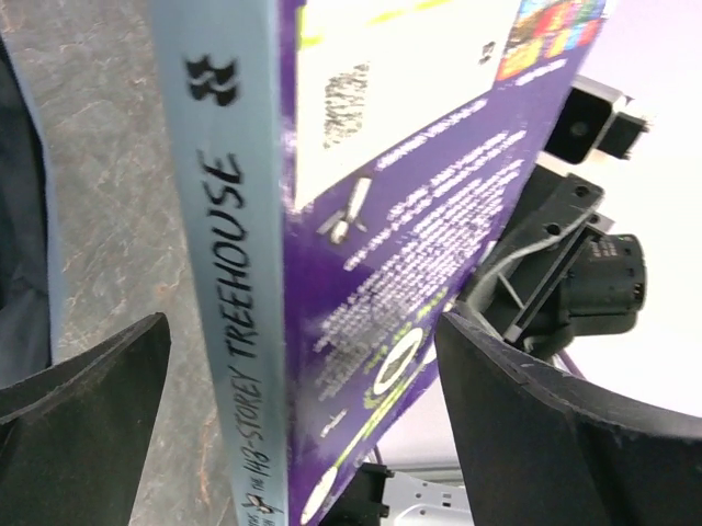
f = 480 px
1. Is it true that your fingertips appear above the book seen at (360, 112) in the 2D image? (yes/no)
No
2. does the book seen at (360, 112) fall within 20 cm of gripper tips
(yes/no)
Yes
